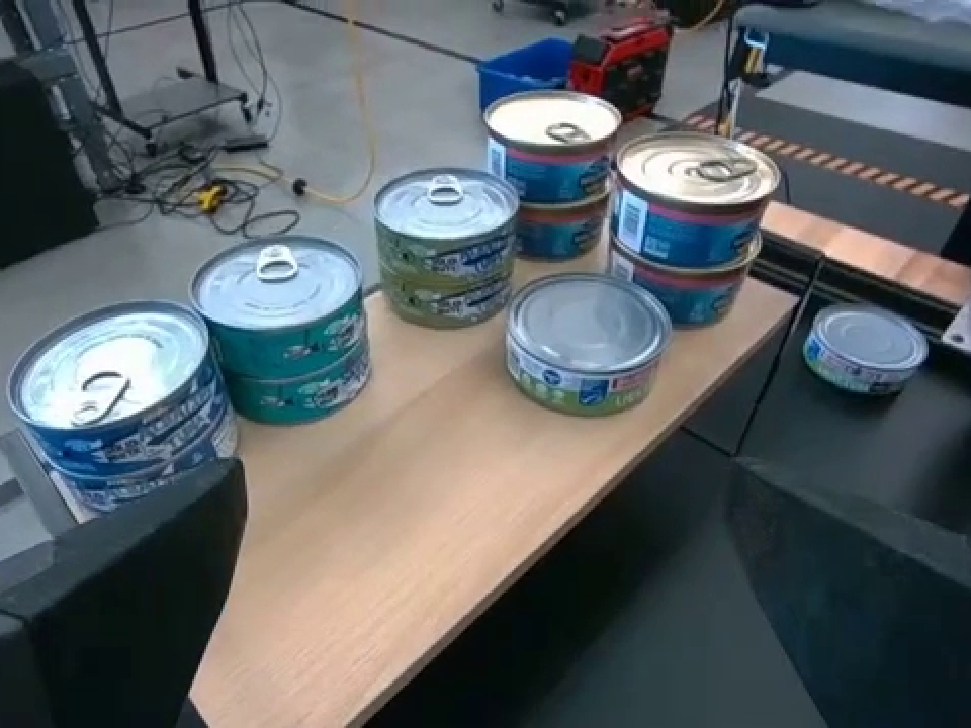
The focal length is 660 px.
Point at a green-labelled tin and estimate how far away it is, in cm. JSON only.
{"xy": [276, 300], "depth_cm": 32.4}
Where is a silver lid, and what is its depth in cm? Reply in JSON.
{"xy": [587, 322], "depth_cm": 34.8}
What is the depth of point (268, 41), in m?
4.032
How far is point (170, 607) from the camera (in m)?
0.081
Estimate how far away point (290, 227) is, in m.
2.450
